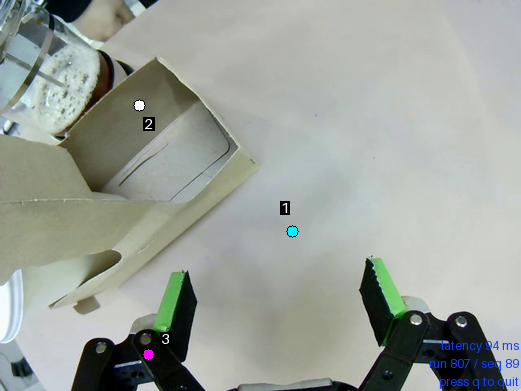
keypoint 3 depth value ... 0.08 m
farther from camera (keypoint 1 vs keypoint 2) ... Keypoint 1
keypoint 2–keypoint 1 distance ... 0.16 m
